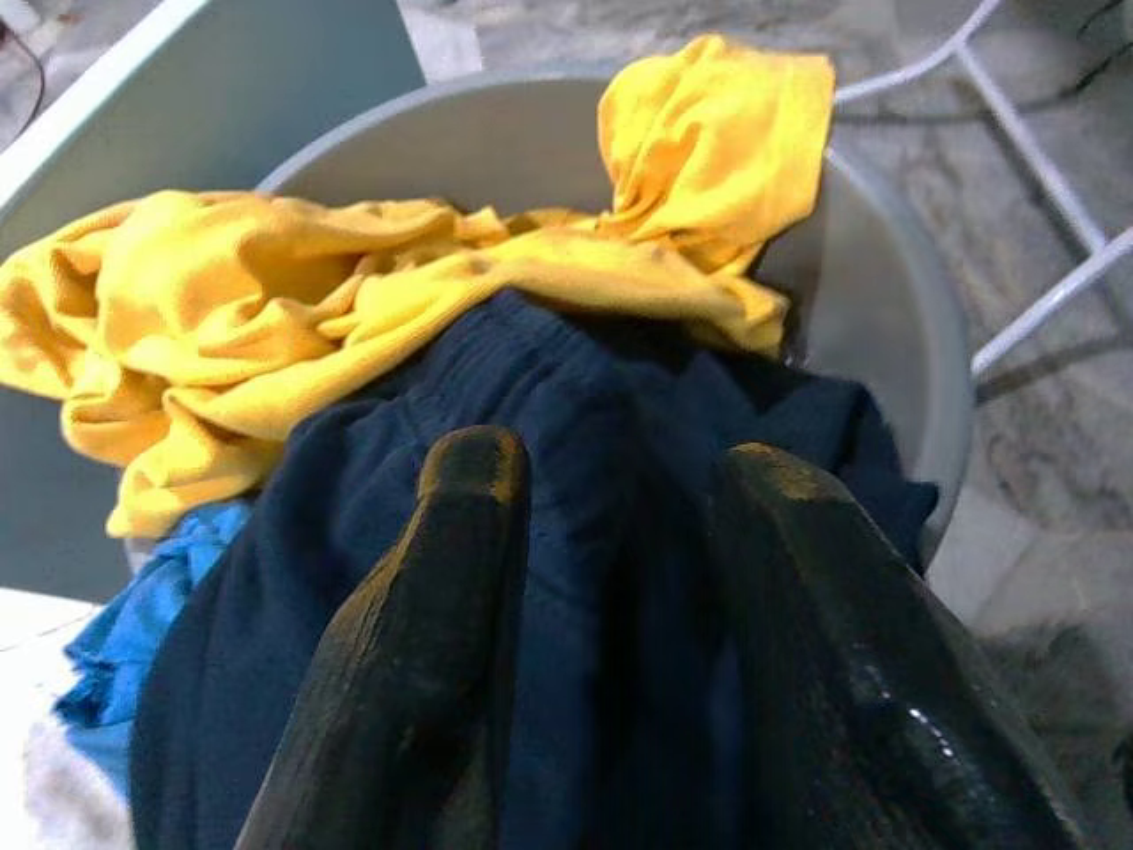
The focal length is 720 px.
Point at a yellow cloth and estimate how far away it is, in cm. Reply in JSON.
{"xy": [190, 323], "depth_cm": 21.2}
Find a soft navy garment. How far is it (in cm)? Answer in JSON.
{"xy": [112, 654], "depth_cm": 19.6}
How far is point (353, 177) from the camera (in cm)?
34.9
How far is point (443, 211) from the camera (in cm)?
30.7
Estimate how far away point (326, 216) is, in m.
0.265
